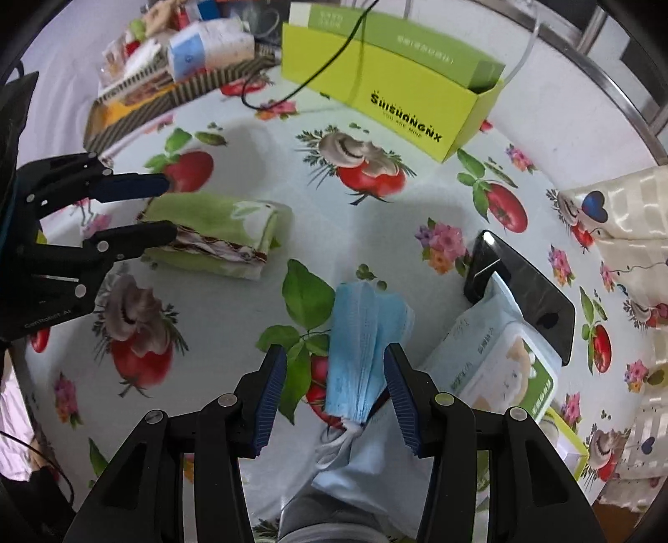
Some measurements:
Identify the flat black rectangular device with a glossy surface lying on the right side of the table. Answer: A smartphone
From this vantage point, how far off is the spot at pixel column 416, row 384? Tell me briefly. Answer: 86 mm or so.
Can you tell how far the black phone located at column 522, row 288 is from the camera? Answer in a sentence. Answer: The camera is 191 mm from the black phone located at column 522, row 288.
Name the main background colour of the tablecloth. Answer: White
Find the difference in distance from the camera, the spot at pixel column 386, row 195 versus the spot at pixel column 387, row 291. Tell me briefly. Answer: About 31 mm further away.
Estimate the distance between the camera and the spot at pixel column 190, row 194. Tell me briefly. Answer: 168 mm or so.
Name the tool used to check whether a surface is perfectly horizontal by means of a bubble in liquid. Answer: Spirit level
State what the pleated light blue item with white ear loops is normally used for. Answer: Covering the nose and mouth
